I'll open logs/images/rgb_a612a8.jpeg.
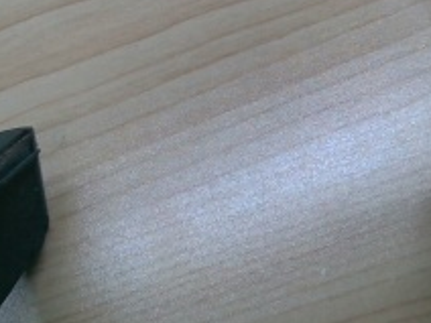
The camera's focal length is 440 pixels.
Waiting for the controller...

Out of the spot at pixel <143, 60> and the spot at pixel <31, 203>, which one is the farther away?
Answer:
The spot at pixel <143, 60> is farther.
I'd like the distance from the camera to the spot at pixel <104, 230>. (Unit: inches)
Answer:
3.9 inches from the camera.
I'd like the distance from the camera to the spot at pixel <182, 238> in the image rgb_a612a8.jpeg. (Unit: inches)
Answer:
Looks like 3.9 inches.
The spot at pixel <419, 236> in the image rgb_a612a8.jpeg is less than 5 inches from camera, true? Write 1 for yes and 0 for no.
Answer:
1
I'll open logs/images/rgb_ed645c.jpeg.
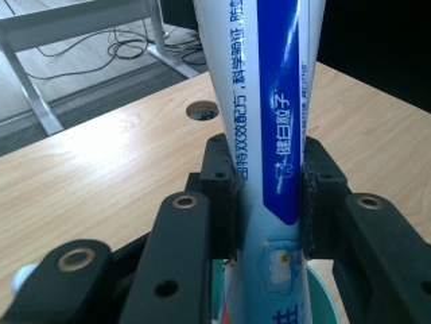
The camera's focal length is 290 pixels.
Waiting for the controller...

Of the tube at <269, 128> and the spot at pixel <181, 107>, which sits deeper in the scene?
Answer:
Looks like the spot at pixel <181, 107>.
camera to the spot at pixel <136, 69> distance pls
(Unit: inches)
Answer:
Maybe 65.3 inches.
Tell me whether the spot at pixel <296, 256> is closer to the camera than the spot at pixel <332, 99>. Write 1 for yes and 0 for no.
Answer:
1
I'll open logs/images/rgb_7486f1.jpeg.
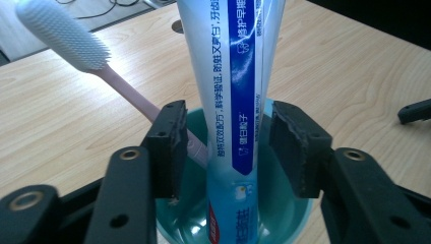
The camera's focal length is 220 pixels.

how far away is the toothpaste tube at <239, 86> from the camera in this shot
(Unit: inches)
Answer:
Approximately 3.8 inches.
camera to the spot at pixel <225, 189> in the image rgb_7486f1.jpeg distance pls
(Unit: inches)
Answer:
The spot at pixel <225, 189> in the image rgb_7486f1.jpeg sits about 4.5 inches away.
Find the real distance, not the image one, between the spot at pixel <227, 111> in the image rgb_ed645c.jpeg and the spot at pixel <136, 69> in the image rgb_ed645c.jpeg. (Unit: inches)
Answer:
~67.1 inches
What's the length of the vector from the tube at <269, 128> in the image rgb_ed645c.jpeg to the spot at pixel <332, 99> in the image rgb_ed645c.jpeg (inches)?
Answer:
About 15.6 inches, straight-line.
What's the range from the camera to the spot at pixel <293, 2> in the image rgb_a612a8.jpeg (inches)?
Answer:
Depth: 4.8 inches.
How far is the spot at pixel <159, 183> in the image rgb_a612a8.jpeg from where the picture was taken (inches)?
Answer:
It's roughly 4.1 inches from the lens.
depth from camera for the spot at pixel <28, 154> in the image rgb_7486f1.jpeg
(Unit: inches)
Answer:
Looks like 8.9 inches.
